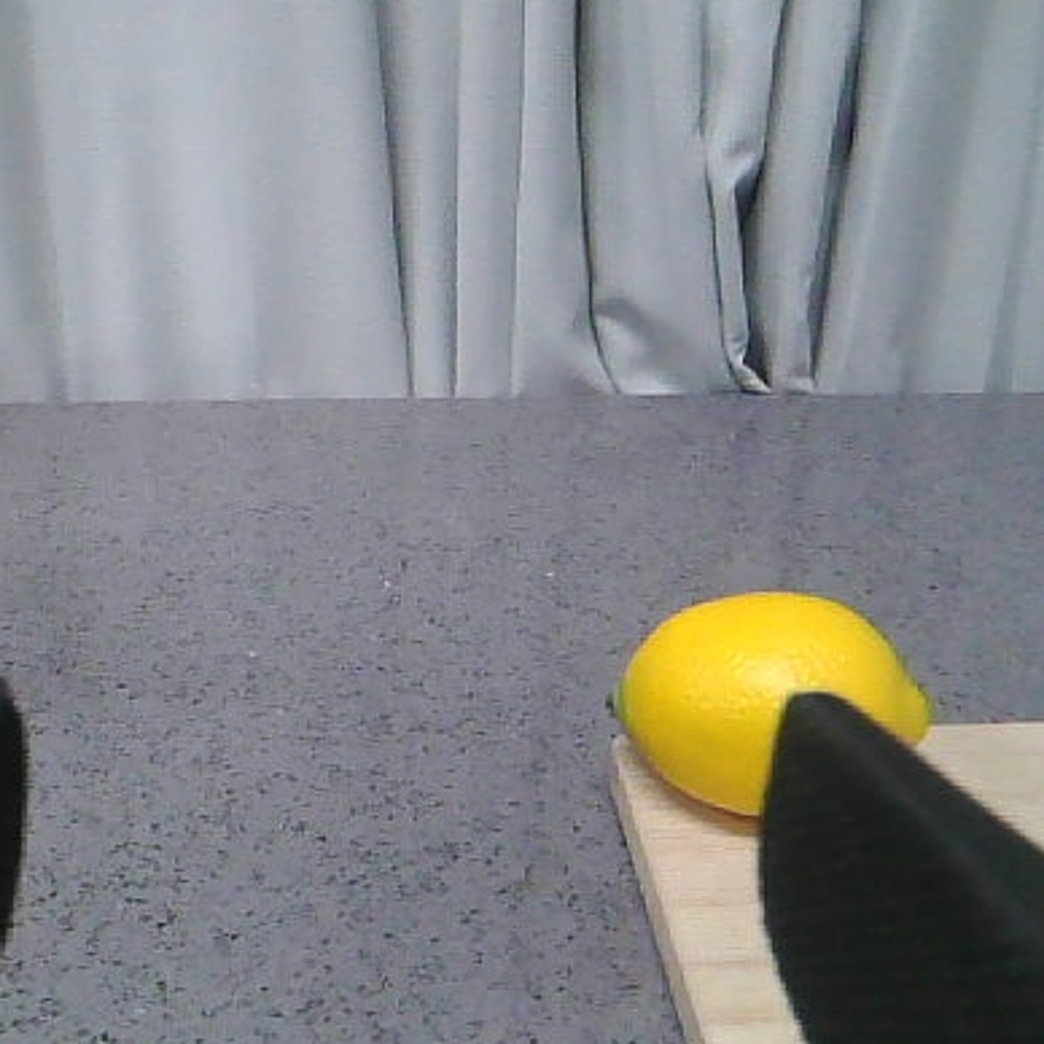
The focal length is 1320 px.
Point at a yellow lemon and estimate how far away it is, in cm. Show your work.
Location: (703, 695)
Opposite edges: (637, 747), (886, 637)
Span in pixels = √((886 - 637)² + (747 - 637)²) = 272 px
Physical span ≈ 8.1 cm
Depth = focal length × physical span / span in pixels = 1320 × 8.1 / 272 = 39.3 cm
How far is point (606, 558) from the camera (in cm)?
59.5
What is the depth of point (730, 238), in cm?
70.6
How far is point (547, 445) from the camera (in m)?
0.700
